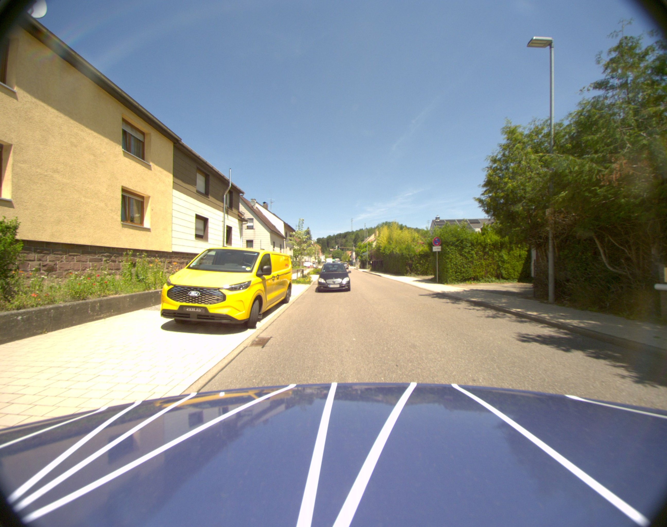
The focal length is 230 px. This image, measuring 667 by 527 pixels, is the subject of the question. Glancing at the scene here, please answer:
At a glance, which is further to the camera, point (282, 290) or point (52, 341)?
point (282, 290)

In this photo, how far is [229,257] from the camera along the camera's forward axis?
6.14 m

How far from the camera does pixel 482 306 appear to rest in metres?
7.79

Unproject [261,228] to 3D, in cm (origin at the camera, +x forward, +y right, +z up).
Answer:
(3001, -935, 488)

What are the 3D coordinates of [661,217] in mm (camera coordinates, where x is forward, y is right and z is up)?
(4470, 6234, 937)

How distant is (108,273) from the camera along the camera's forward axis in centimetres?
829

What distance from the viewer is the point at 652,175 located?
15.4 ft

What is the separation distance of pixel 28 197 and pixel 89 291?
3206 mm

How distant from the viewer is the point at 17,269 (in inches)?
185

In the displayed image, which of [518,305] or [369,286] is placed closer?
[518,305]

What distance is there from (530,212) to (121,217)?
50.8 feet

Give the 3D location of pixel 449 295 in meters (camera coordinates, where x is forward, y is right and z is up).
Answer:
(10.61, 5.22, -1.34)

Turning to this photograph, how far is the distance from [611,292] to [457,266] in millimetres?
8341

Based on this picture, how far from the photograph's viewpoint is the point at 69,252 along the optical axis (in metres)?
7.36

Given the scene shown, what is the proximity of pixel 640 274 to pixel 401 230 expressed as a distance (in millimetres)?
27613

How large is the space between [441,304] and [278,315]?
236 inches

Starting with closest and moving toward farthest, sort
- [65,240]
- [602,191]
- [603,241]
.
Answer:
[602,191] < [603,241] < [65,240]

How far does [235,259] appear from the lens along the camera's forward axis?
7.04 meters

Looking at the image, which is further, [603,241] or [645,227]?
[603,241]

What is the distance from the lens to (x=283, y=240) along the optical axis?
3732 centimetres

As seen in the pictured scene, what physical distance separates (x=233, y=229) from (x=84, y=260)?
1139 cm

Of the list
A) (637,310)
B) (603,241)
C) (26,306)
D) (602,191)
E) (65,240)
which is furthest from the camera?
(65,240)

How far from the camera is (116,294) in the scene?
6444mm
